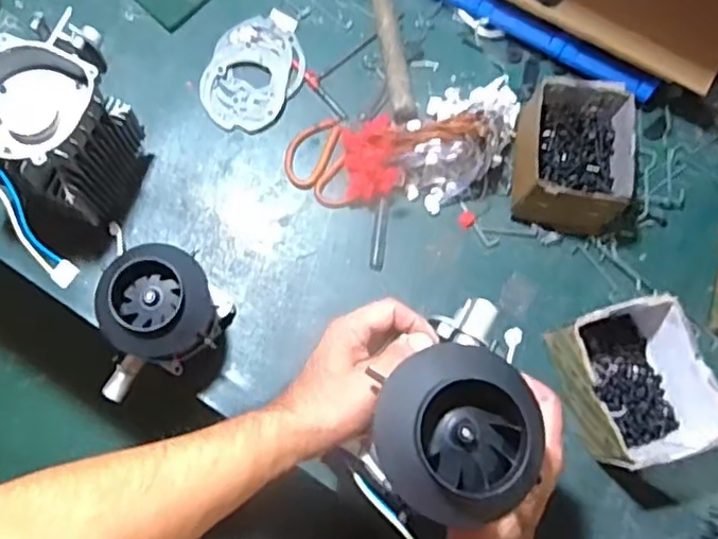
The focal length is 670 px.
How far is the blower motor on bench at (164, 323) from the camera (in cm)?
68.3
